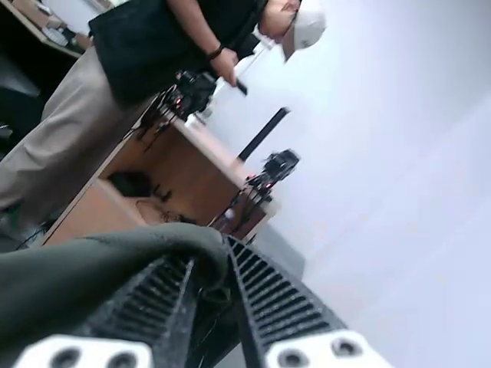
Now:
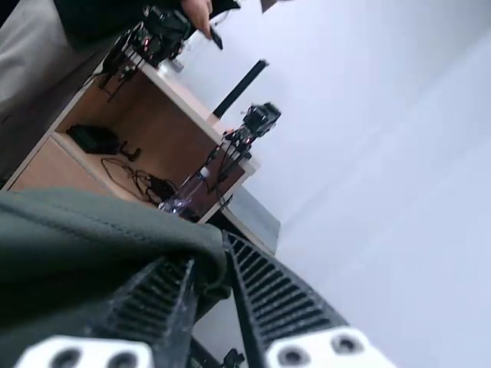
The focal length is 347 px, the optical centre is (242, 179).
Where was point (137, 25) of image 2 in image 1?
[171, 87]
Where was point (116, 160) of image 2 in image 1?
[150, 202]
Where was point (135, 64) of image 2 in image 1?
[168, 120]
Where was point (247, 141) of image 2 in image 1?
[267, 186]
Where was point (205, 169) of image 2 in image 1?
[229, 211]
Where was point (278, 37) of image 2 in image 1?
[299, 85]
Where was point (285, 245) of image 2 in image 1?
[310, 281]
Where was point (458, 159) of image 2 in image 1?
[480, 198]
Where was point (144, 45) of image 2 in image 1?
[176, 104]
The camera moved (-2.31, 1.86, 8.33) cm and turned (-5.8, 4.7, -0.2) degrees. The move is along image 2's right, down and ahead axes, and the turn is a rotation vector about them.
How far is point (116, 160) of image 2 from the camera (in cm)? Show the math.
Same point in image 1: (150, 202)
Lens distortion: small
With the camera's turn undone = (150, 202) rotated by (5.8, -4.7, 0.2) degrees = (119, 167)
Shift in y = 167 - 160 = 7 px, too small to triangulate
Depth by eye ~ 106.7 cm
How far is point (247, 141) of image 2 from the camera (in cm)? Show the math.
Same point in image 1: (267, 186)
Lens distortion: small
With the camera's turn undone = (267, 186) rotated by (5.8, -4.7, 0.2) degrees = (239, 151)
Shift in y = 151 - 141 = 10 px
Pixels from centre = 151 - 179 = -28 px
Depth = (focal length * move down - pixels from centre * move ahead) / shift = (347 * 1.86 - (-28) * 8.33) / 10 = (645.42 - (-233.24)) / 10 = 878.66 / 10 = 87.9 cm
